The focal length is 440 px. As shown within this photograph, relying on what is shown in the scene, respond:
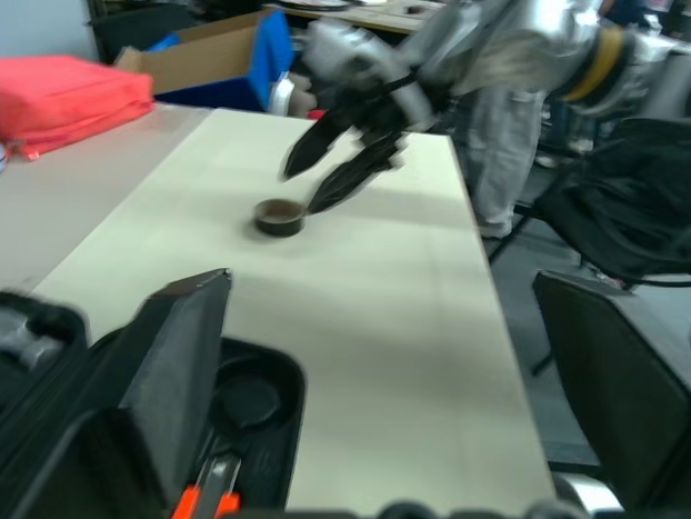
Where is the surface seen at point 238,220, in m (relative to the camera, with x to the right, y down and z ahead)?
(-0.108, -0.039, 0.444)

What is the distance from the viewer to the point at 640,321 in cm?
7.1

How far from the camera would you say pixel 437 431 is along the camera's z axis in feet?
0.886

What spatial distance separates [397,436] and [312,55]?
259 millimetres

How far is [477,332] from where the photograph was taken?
346 mm

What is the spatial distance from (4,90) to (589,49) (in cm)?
59.2

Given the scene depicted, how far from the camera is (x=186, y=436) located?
74 millimetres

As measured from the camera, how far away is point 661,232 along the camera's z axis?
2.926 ft

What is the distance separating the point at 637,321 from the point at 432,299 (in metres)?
0.305

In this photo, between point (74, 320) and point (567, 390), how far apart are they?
29.5 cm

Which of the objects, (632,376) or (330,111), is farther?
(330,111)

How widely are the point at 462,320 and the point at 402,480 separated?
0.151 m

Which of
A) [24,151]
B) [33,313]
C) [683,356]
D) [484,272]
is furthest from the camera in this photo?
[24,151]

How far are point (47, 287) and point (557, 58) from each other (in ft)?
1.354

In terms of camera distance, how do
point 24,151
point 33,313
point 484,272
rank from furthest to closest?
1. point 24,151
2. point 484,272
3. point 33,313

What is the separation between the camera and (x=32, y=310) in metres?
0.280

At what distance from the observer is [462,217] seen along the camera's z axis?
500 millimetres

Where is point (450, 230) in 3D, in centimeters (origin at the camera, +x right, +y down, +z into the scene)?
(11.4, -3.1, 47.3)

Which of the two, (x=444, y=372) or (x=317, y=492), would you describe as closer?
(x=317, y=492)

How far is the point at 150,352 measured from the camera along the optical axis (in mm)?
64

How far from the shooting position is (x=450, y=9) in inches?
11.81

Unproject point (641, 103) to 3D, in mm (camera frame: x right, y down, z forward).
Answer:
(217, -114, 316)

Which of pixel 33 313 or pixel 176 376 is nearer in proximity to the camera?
pixel 176 376
